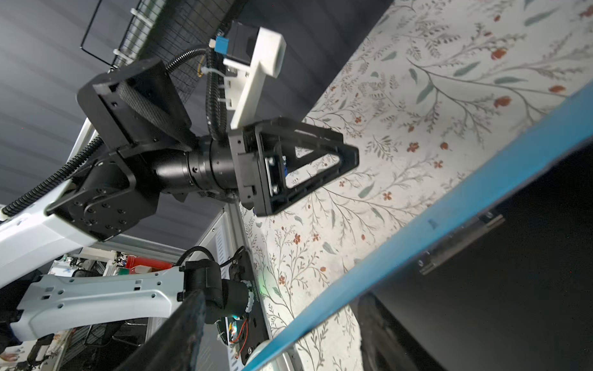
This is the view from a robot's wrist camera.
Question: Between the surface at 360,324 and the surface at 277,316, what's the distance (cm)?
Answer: 34.8

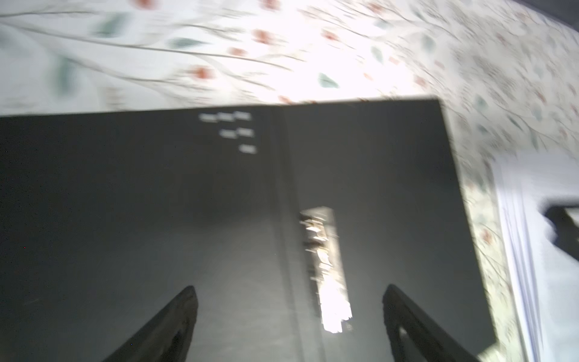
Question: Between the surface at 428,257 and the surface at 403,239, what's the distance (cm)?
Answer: 4.2

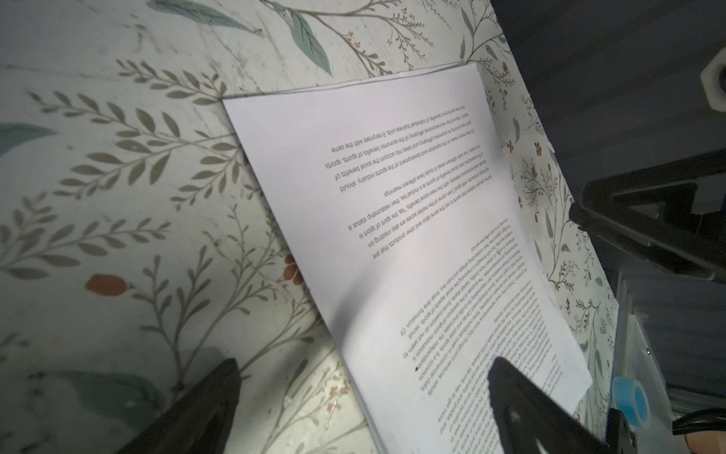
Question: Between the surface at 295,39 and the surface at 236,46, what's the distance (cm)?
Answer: 3.2

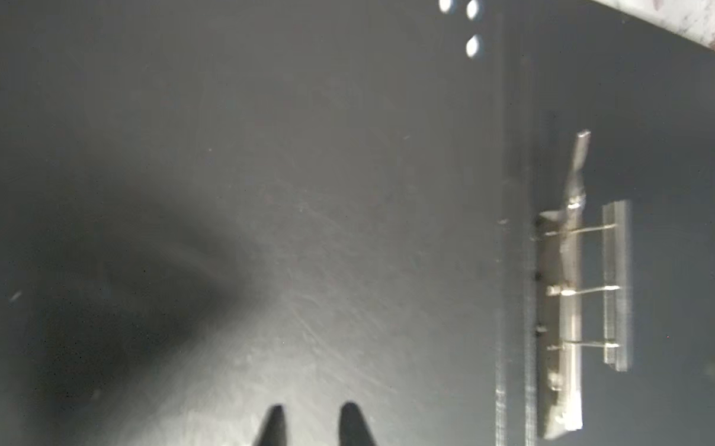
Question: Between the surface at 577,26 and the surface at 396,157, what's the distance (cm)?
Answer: 13.7

